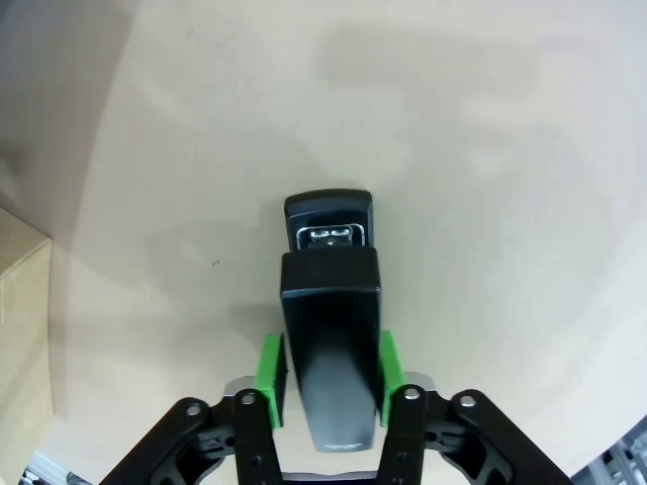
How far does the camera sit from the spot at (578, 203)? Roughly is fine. ~131 mm
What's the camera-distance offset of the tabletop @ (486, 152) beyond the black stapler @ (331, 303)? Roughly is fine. ~31 mm
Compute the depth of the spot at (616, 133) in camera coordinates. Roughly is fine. ~116 mm
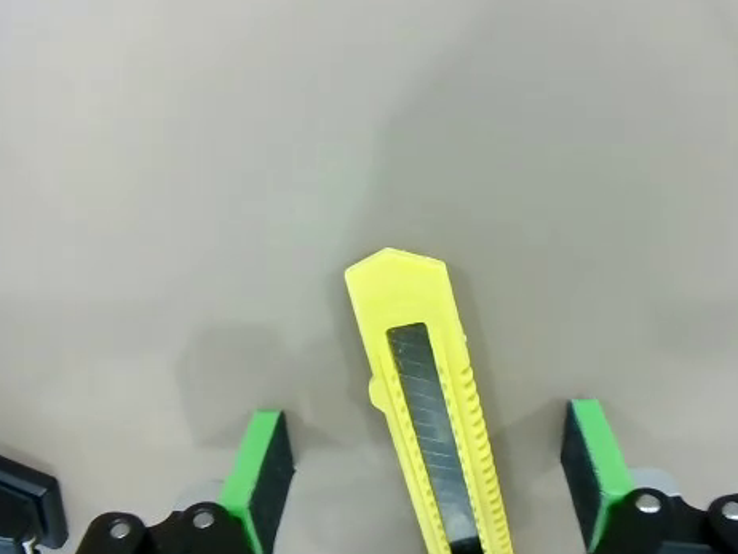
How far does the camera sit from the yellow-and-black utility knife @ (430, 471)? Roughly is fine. ~147 mm
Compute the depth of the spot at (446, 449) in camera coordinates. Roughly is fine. ~144 mm
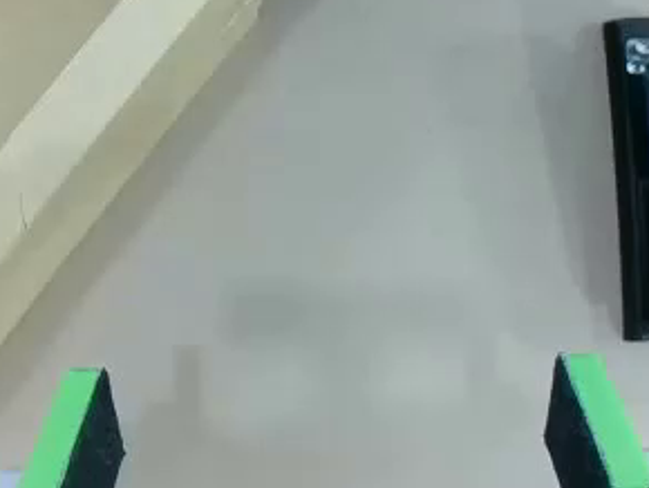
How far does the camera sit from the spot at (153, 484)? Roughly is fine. ~255 mm
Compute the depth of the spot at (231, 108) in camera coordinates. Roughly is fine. ~262 mm
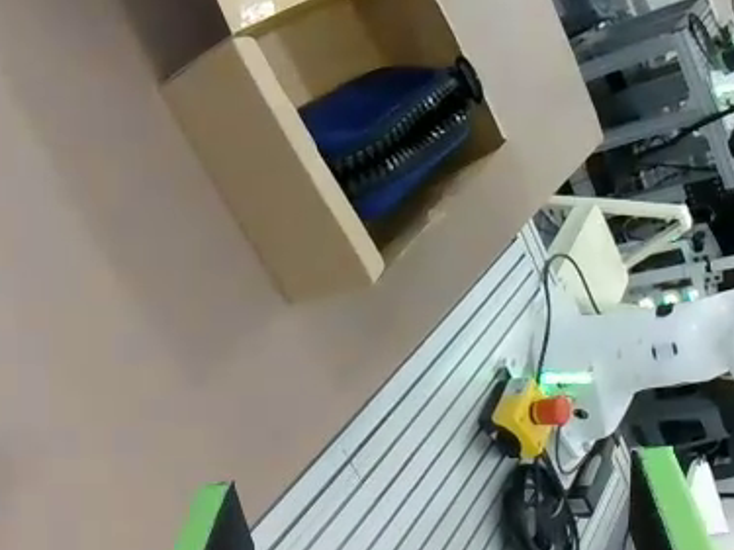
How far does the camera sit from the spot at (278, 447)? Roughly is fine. ~484 mm
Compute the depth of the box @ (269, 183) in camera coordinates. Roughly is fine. ~448 mm
